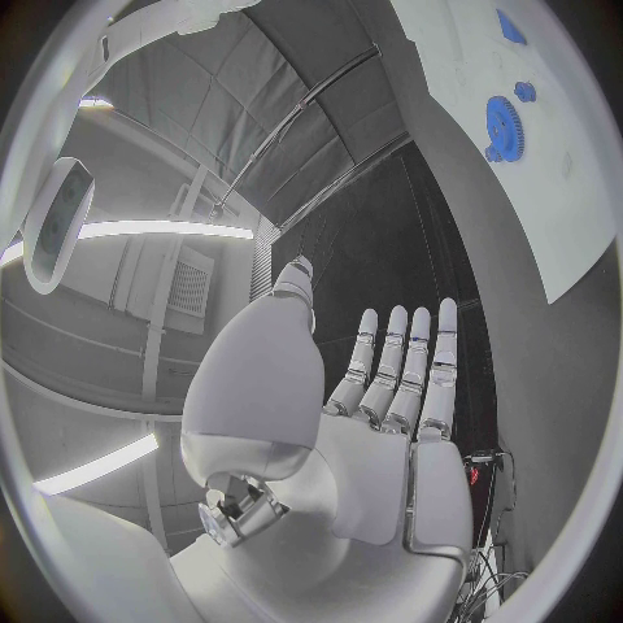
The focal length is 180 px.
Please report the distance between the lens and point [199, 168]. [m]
1.73 meters

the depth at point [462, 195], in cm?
29 centimeters

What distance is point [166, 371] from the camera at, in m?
1.30 meters

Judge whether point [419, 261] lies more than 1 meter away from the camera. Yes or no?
no

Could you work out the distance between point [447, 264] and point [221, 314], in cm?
199 centimeters

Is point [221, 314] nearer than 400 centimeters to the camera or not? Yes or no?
yes

